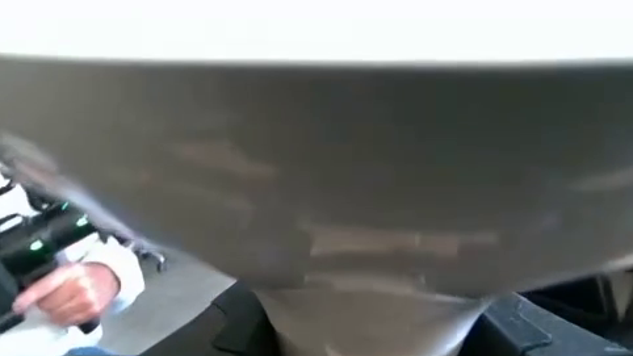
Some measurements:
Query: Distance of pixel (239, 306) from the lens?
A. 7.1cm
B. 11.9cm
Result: A.
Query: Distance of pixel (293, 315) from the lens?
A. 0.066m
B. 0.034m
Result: A.
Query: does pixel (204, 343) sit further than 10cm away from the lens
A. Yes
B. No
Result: B.
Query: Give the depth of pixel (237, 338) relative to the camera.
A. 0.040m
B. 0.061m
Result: B.
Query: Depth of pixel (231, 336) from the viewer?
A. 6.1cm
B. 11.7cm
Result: A.
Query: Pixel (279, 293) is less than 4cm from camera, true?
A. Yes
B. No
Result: B.
